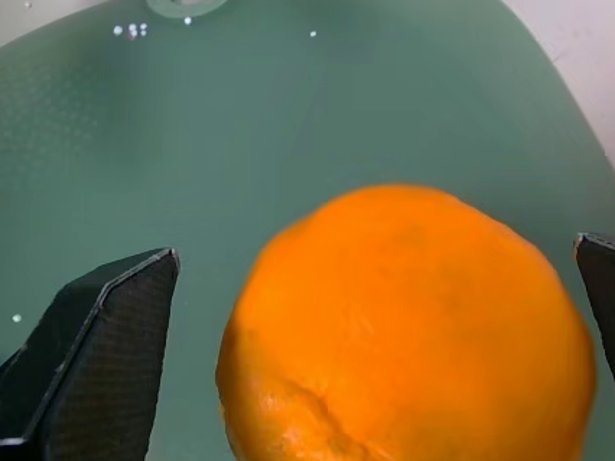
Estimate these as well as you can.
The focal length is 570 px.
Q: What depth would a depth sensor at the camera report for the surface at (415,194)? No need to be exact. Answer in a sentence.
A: The surface at (415,194) is at a depth of 10 centimetres.
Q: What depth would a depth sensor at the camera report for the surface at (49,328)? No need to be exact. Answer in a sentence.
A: The surface at (49,328) is at a depth of 7 centimetres.
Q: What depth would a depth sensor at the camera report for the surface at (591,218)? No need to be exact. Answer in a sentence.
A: The surface at (591,218) is at a depth of 16 centimetres.
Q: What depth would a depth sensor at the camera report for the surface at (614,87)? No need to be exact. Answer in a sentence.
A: The surface at (614,87) is at a depth of 17 centimetres.
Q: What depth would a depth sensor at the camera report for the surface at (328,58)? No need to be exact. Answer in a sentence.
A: The surface at (328,58) is at a depth of 19 centimetres.
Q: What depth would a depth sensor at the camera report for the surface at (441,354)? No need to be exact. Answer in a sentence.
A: The surface at (441,354) is at a depth of 8 centimetres.
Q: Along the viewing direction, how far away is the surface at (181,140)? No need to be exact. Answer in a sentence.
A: The depth of the surface at (181,140) is 18 centimetres.
